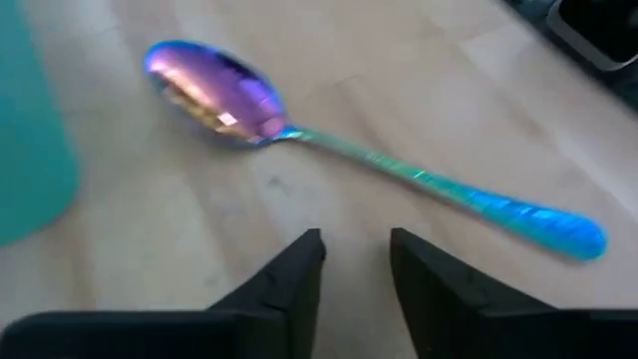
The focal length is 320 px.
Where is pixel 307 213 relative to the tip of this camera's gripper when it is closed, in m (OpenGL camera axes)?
(-0.015, 0.009, 0.001)

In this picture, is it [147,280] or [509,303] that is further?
[147,280]

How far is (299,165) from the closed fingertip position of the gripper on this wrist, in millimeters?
31

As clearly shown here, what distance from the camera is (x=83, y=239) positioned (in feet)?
0.337

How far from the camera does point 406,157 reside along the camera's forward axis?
0.114 meters

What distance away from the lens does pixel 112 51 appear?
133mm

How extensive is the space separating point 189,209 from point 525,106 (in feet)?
0.419

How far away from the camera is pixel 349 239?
105 millimetres

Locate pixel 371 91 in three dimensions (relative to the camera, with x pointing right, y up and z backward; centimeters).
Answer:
(1.9, 3.5, -12.5)

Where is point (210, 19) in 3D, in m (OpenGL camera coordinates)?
(-0.047, 0.070, -0.137)

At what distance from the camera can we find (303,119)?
11.9 cm

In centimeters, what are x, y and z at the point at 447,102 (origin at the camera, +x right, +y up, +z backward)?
(4.8, 3.1, -12.2)

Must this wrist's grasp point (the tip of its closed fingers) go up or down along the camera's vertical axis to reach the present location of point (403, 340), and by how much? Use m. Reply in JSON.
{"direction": "down", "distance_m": 0.028}

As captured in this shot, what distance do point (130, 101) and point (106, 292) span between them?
0.070 meters

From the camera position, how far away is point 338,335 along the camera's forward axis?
93 mm

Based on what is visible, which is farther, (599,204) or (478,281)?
(599,204)

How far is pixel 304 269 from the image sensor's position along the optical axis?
76 millimetres

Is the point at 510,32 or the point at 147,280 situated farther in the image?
the point at 510,32

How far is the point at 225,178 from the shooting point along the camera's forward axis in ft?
0.360

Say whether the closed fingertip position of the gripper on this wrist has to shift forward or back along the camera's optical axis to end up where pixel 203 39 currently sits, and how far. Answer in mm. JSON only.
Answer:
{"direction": "forward", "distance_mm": 23}

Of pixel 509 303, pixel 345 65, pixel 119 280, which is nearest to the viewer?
pixel 509 303

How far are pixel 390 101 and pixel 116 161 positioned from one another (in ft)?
0.334

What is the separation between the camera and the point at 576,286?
97 mm

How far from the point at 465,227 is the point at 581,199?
0.041 m

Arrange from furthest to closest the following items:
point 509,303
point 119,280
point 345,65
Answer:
1. point 345,65
2. point 119,280
3. point 509,303

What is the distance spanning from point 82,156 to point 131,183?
22 millimetres
